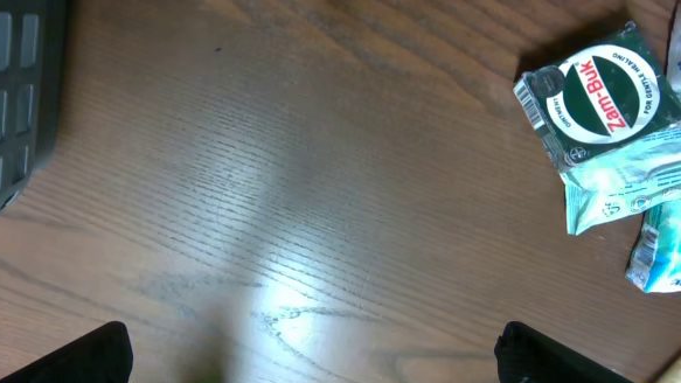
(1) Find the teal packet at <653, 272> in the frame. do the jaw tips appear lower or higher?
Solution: In the frame, the jaw tips appear lower than the teal packet at <653, 272>.
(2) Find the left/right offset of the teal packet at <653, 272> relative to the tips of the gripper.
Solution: Just about 10 inches to the right.
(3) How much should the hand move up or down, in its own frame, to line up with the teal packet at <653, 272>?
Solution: You'd move 3 inches down.
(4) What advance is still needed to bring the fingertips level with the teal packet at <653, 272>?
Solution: About 6 inches along the axis.
